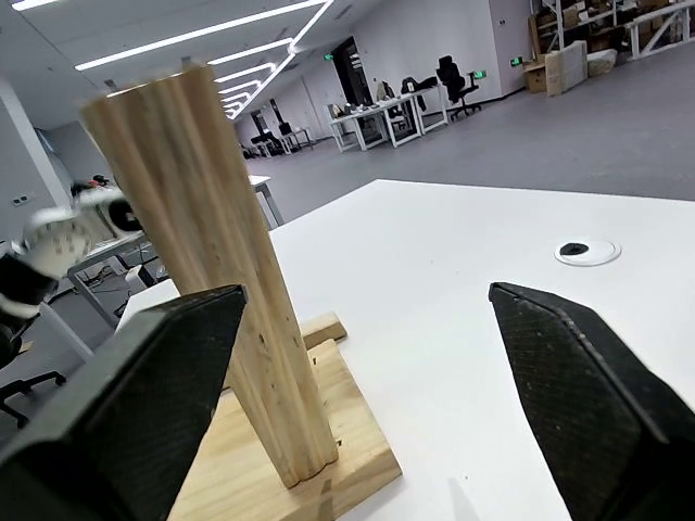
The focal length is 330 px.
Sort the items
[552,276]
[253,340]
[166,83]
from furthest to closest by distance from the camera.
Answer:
[552,276] → [253,340] → [166,83]

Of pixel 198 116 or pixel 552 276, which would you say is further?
pixel 552 276

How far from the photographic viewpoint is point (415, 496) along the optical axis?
8.02 inches

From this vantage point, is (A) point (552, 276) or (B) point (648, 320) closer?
(B) point (648, 320)

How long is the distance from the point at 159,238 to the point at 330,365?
195 mm

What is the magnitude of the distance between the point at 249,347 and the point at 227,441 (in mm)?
144

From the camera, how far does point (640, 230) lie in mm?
345

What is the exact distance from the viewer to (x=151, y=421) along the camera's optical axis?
0.202 feet

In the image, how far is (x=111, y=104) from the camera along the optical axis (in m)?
0.108

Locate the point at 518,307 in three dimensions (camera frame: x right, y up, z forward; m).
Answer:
(0.040, -0.008, 0.083)

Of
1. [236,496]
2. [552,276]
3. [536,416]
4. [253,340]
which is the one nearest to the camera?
[536,416]

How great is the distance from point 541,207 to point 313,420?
17.01 inches

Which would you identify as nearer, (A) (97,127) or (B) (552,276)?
(A) (97,127)

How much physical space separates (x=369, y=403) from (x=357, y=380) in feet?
0.102

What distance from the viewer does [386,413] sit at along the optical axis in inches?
10.41

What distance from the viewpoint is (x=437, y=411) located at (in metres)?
0.248

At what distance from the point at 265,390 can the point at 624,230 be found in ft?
1.302

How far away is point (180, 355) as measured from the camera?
7.0 cm

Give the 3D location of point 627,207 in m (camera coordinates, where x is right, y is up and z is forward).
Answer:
(0.318, 0.081, 0.389)

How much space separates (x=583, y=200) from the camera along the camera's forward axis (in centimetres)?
44.0

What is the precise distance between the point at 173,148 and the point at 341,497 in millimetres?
211

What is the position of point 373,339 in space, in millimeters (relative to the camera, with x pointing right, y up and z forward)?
(16, -67, 352)

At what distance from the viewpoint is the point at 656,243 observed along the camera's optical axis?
12.60 inches
